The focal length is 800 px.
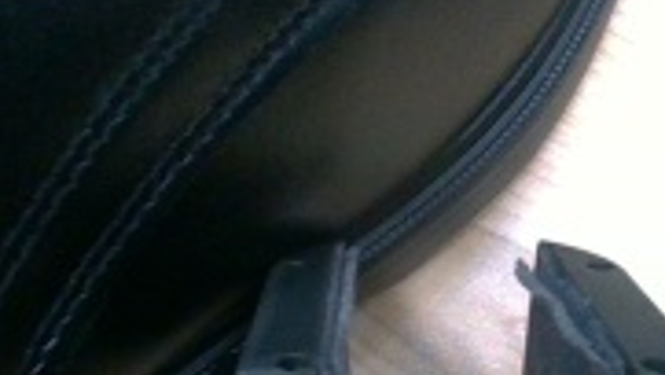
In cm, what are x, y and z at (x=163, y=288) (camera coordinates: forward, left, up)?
(9.0, 1.9, -1.2)

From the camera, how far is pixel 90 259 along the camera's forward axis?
0.270 feet

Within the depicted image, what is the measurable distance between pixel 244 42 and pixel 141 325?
0.033 m

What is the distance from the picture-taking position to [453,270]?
6.17 inches

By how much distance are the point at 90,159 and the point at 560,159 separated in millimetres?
107

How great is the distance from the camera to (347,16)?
9.1 centimetres

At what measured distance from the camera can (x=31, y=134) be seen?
0.074 m

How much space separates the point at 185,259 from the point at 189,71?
0.022 metres

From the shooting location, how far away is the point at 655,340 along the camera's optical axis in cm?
8.0

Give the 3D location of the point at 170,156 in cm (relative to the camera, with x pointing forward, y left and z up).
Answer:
(8.4, 1.7, 0.3)

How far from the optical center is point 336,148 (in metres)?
0.102

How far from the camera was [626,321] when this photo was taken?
84 mm

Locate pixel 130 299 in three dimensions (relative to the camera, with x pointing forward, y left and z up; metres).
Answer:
(0.087, 0.022, -0.012)

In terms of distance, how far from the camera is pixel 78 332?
8.5cm

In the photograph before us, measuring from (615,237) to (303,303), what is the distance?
0.084 meters

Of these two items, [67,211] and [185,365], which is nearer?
[67,211]

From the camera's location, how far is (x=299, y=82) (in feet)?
0.297

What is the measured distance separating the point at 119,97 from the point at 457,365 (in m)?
0.094
